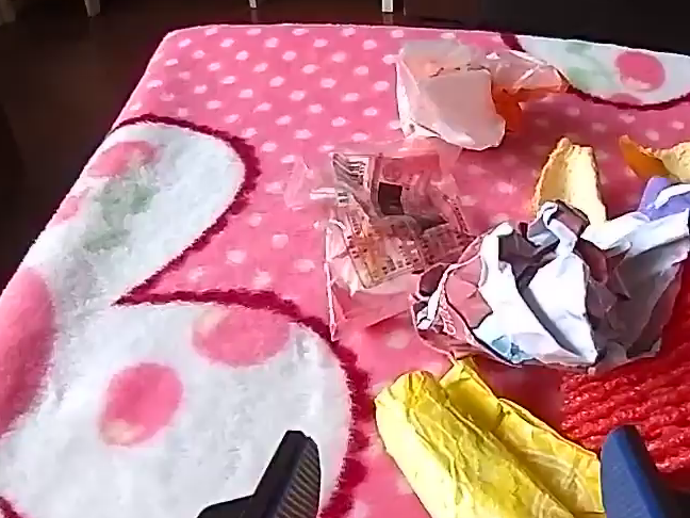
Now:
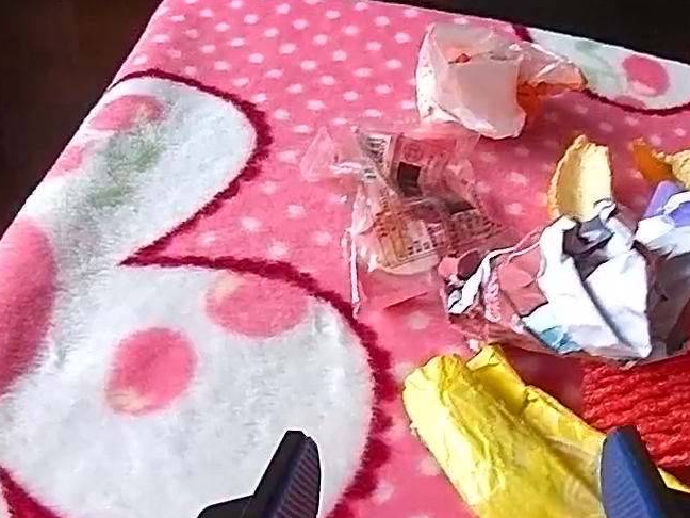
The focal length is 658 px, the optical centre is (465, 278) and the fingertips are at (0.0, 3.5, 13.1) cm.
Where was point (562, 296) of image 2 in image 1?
[503, 305]
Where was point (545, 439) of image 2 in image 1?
[517, 453]
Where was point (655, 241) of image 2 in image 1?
[617, 239]
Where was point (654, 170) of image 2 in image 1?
[644, 165]
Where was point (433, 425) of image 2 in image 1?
[401, 444]
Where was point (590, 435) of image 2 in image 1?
[564, 446]
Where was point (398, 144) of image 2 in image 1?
[378, 165]
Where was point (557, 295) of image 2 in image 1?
[499, 304]
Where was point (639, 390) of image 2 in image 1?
[616, 396]
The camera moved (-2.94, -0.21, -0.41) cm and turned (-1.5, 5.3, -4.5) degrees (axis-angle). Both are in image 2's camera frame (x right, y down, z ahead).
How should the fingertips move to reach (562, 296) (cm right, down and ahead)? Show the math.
Same point in image 1: (503, 305)
Lens distortion: small
Without the rotation = (503, 305) rotated by (1.5, -5.3, 4.5) degrees = (441, 288)
Disparity in x = 441 - 562 = -121 px
Pixels from centre = 441 - 465 = -24 px
Depth = (focal length * move right - pixels from centre * move ahead) / disparity = (658 * (-2.94) - (-24) * (-0.41)) / (-121) = (-1934.52 - 9.84) / (-121) = -1944.36 / (-121) = 16.1 cm
Right of the camera = (x - centre x) * depth / focal length = (562 - 465) * 16.1 / 658 = 2.4 cm
Down from the camera = (y - centre y) * depth / focal length = (296 - 278) * 16.1 / 658 = 0.4 cm
From the fingertips = (right, down, depth) - fingertips = (2.4, 0.4, 16.1) - (0.0, 3.5, 13.1) = (2.4, -3.1, 3.0) cm
Between the fingers? no
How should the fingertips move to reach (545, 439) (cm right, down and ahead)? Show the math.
Same point in image 1: (517, 453)
Lens distortion: small
Without the rotation = (517, 453) rotated by (1.5, -5.3, 4.5) degrees = (443, 435)
Disparity in x = 443 - 545 = -102 px
Pixels from centre = 443 - 465 = -22 px
Depth = (focal length * move right - pixels from centre * move ahead) / disparity = (658 * (-2.94) - (-22) * (-0.41)) / (-102) = (-1934.52 - 9.02) / (-102) = -1943.54 / (-102) = 19.1 cm
Right of the camera: about 2.4 cm
Down from the camera: about 4.8 cm
From the fingertips = (right, down, depth) - fingertips = (2.4, 4.8, 19.1) - (0.0, 3.5, 13.1) = (2.4, 1.3, 6.0) cm
Between the fingers? no
